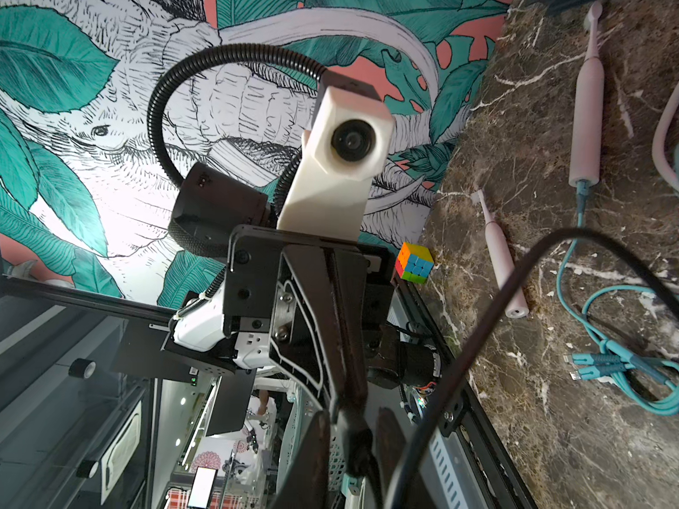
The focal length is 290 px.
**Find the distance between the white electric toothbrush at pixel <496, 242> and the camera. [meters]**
0.397

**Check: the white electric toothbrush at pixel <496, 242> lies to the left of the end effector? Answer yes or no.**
No.

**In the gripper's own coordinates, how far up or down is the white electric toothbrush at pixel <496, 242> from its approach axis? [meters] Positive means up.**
-0.076

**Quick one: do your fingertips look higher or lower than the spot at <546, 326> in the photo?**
Lower.

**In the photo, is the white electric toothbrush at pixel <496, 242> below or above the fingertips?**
Above.

